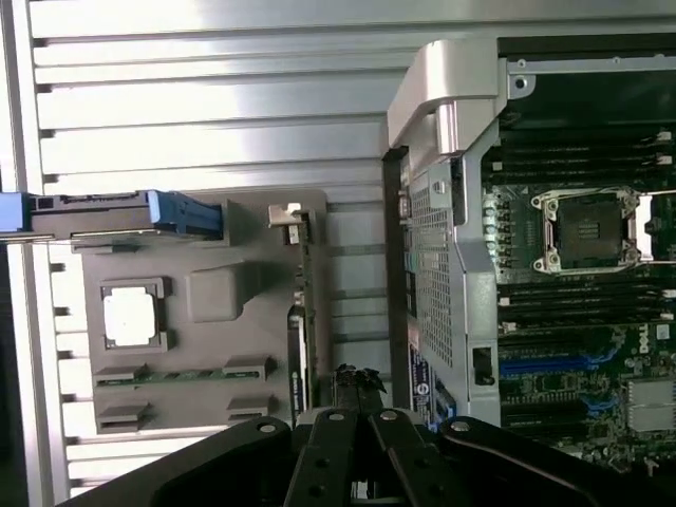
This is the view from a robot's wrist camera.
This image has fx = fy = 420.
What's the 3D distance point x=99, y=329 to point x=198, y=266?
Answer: about 10.2 cm
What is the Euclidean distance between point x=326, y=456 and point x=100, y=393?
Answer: about 35.4 cm
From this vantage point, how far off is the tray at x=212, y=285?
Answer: about 23.1 cm
